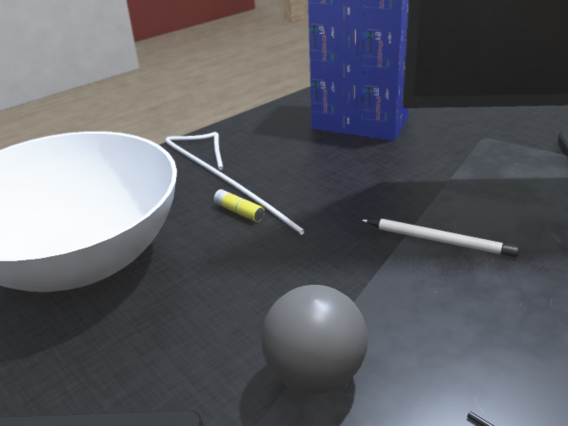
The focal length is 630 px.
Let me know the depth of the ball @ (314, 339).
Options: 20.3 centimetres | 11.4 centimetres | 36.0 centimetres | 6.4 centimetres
36.0 centimetres
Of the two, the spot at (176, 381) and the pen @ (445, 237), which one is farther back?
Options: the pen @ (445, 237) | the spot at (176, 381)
the pen @ (445, 237)
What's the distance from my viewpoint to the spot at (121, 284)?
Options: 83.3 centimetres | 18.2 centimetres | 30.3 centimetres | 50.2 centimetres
50.2 centimetres
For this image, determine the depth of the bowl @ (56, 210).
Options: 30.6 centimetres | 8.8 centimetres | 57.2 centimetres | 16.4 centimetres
57.2 centimetres
